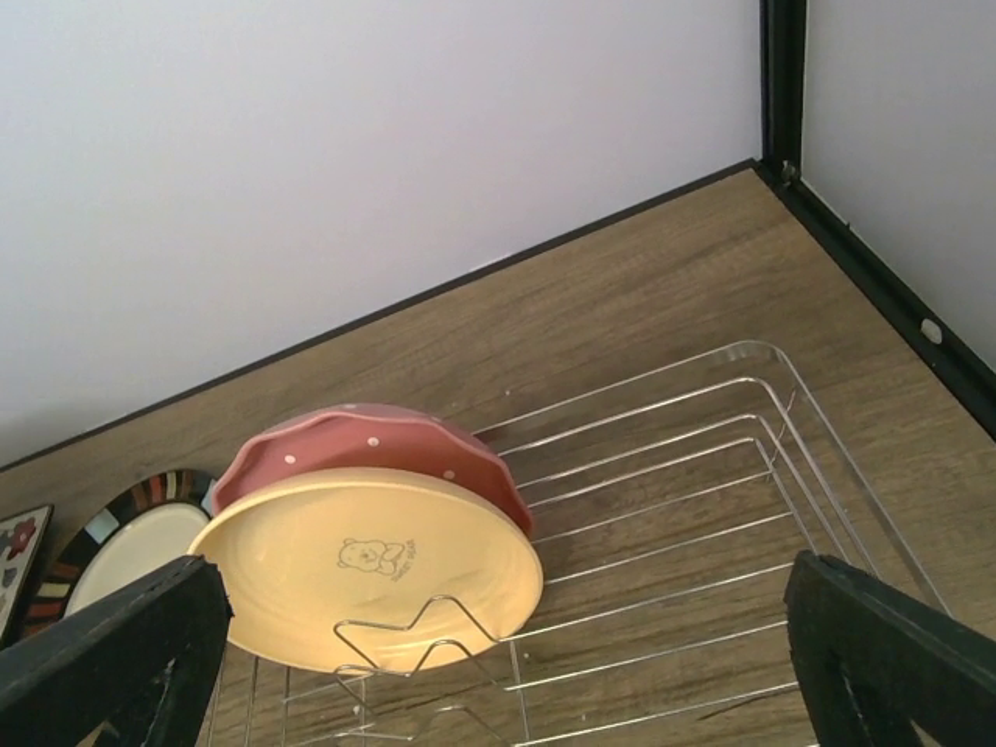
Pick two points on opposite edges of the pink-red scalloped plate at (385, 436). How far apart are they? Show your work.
True span ≈ 15.1 cm
Edges: (236, 455), (510, 474)
Span in pixels = √((510 - 236)² + (474 - 455)²) = 275 px
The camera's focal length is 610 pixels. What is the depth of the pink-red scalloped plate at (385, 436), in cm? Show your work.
Distance = focal length · true span / span in pixels = 610 · 15.1 / 275 = 33.5 cm
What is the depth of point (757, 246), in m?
0.55
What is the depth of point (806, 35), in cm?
54.1
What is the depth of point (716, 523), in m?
0.41
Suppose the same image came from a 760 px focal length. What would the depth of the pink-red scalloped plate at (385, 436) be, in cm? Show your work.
Distance = focal length · true span / span in pixels = 760 · 15.1 / 275 = 41.7 cm
